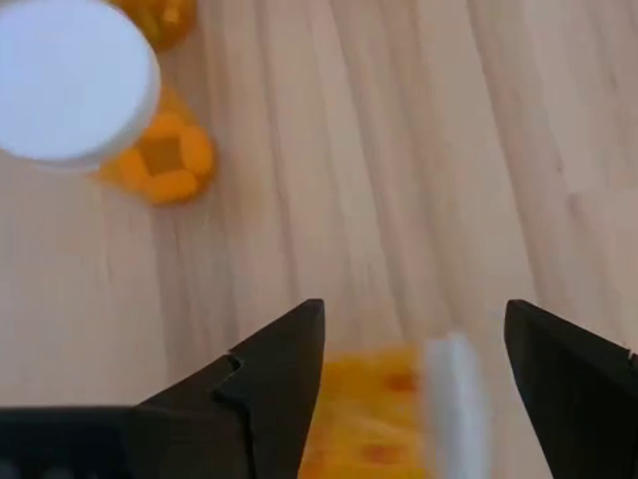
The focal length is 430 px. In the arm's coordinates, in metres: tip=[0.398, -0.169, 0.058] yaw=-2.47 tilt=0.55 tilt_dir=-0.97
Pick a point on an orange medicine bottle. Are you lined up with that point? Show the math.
Orange medicine bottle: pixel (362, 398)
Where the gripper would land: (400, 318)
Error right in the picture ≈ -0.014 m
Error up in the picture ≈ -0.029 m
Picture right, in the arm's axes = (cos(yaw), sin(yaw)) = (cos(-2.47), sin(-2.47)) = (-0.783, -0.622)
Picture up, in the arm's axes = (-sin(yaw), cos(yaw)) = (0.622, -0.783)
Move = error right × picture right + error up × picture up = -0.014 × (-0.783, -0.622) + (-0.029) × (0.622, -0.783) = (-0.007, 0.031) m
Target = tip + move = (0.398, -0.169) + (-0.007, 0.031) = (0.391, -0.138) m
Distance to move = √((-0.007)² + 0.031²) = 0.032 m
Lined up (within 0.02 m)? 0.032 ≥ 0.02, so no
